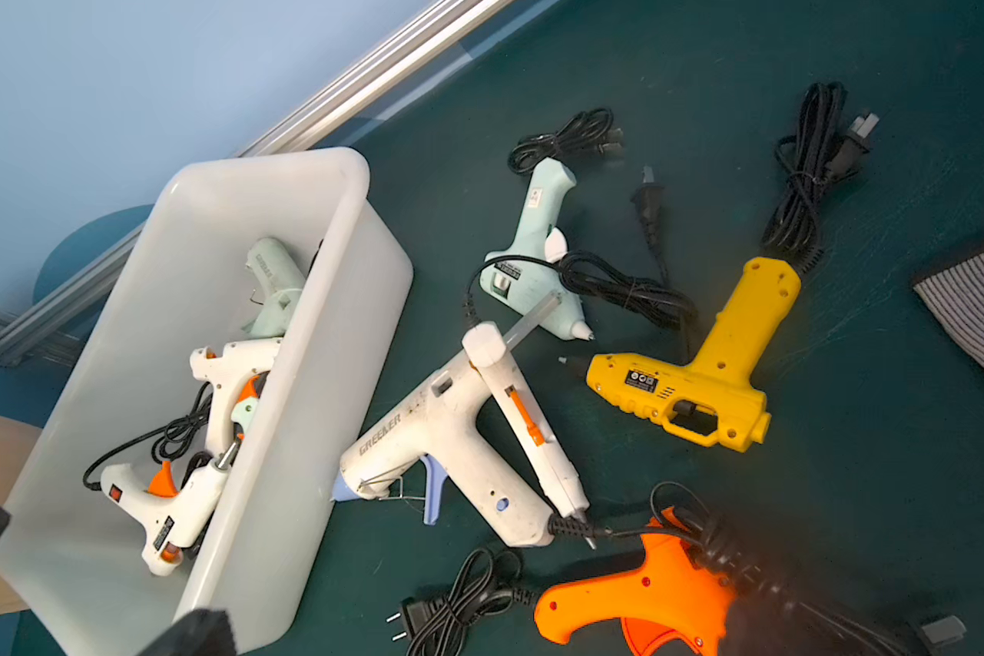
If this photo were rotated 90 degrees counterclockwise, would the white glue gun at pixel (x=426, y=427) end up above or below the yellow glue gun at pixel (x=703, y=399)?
Below.
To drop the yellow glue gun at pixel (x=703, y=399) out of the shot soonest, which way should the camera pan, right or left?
Left.
